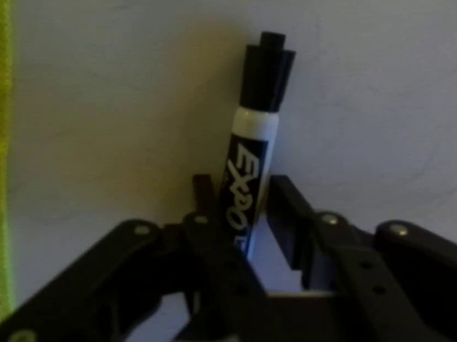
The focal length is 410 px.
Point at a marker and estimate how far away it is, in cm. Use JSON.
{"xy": [269, 60], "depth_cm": 14.7}
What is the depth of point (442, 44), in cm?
16.3
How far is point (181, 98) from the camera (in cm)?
16.8
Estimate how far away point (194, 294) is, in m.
0.109
